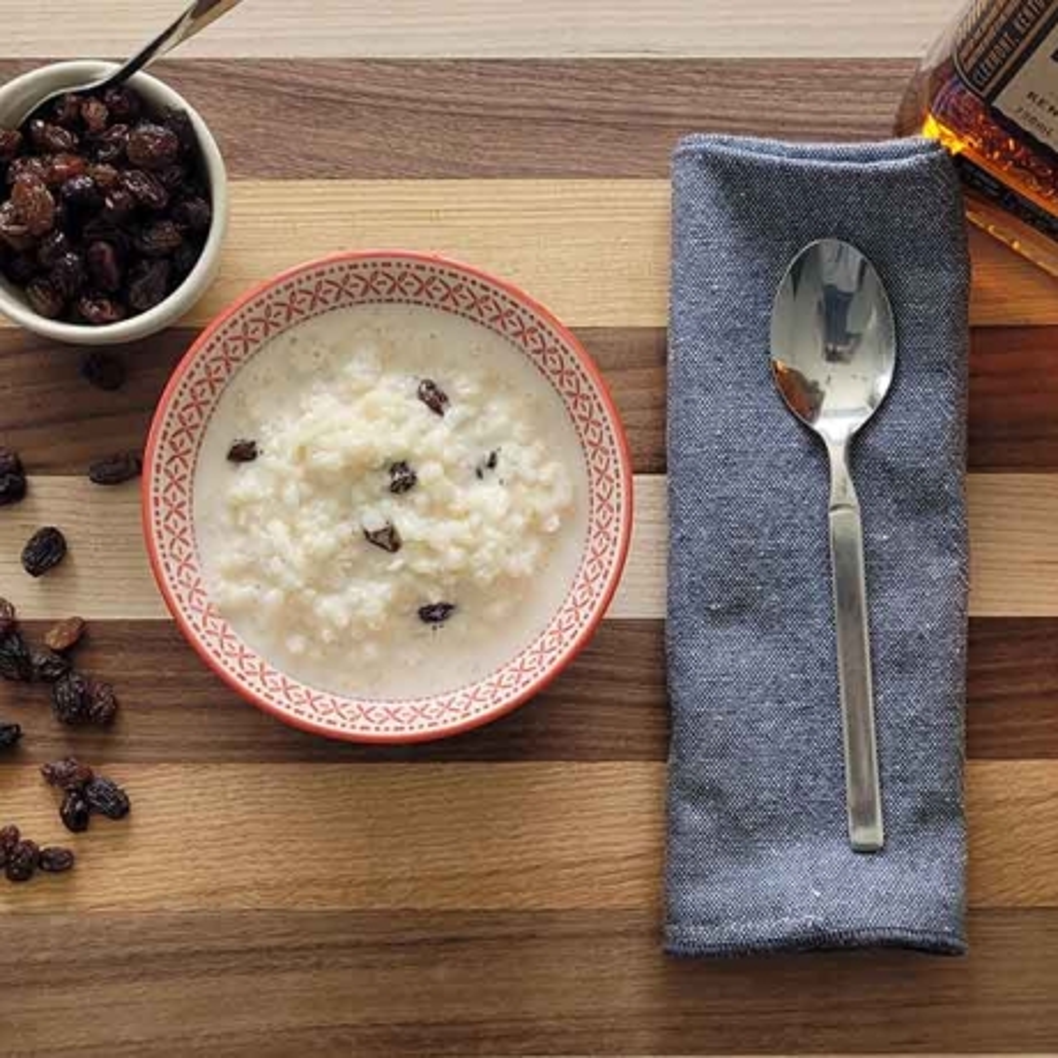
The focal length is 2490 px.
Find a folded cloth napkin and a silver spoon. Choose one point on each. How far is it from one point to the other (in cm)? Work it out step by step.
Folded cloth napkin: at (785, 557), depth ~ 77.6 cm
Silver spoon: at (836, 410), depth ~ 77.5 cm
Difference across the image ~ 4.8 cm
Depth difference = 77.6 - 77.5 = 0.1 cm
Distance = sqrt(difference across the image**2 + depth difference**2) = sqrt(4.8**2 + 0.1**2) = 4.8 cm
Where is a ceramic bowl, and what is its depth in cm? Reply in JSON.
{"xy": [286, 316], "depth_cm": 75.6}
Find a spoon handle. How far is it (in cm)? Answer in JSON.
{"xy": [854, 658], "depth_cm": 77.2}
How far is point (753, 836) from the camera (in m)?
0.78
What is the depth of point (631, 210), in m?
0.80
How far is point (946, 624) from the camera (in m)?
0.78
